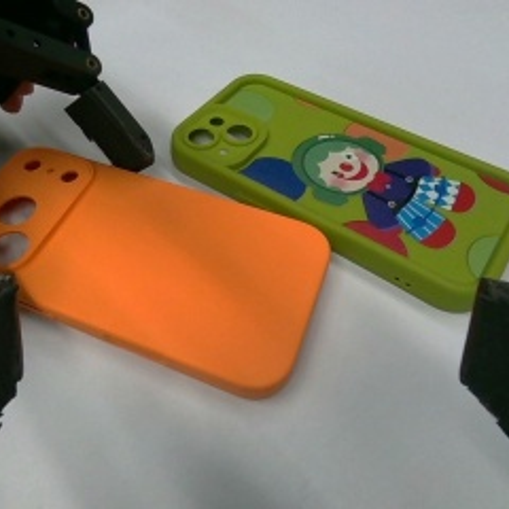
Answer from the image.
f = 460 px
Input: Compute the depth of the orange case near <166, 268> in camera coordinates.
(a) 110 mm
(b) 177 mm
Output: b
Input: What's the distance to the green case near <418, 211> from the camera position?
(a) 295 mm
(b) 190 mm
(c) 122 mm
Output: b
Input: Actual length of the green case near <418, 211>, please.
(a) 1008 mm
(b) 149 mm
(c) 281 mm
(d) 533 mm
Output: b
